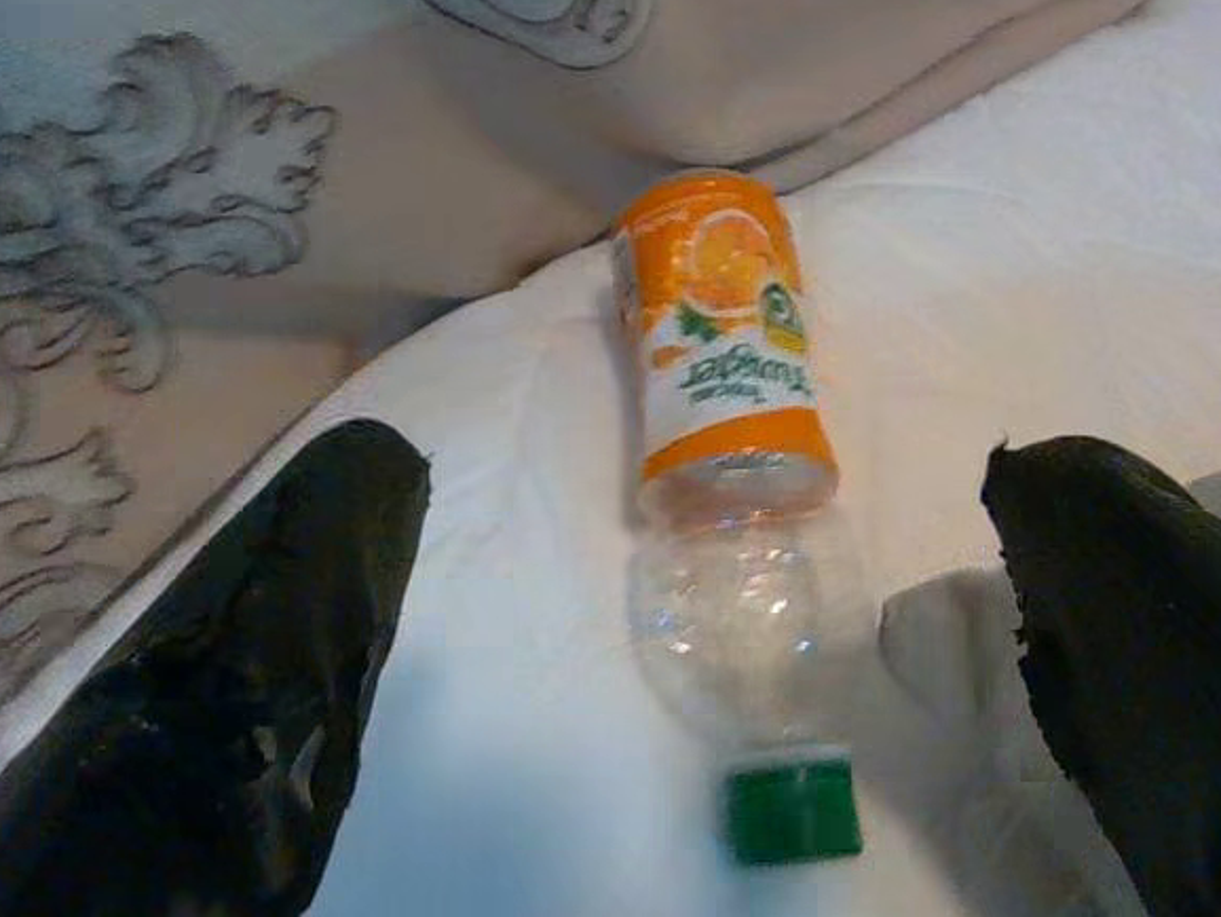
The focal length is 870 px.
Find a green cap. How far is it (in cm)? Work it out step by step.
Pixel: (791, 806)
Edges: (724, 819), (853, 802)
Apparent size = sqrt((853 - 724)**2 + (819 - 802)**2) = 130 px
Actual size ~ 3.2 cm
Distance = focal length * actual size / apparent size = 870 * 3.2 / 130 = 21.4 cm
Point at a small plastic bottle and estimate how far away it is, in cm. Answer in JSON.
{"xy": [731, 451], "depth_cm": 22.5}
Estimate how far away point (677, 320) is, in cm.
24.5
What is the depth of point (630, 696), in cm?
22.7
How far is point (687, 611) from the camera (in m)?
0.238
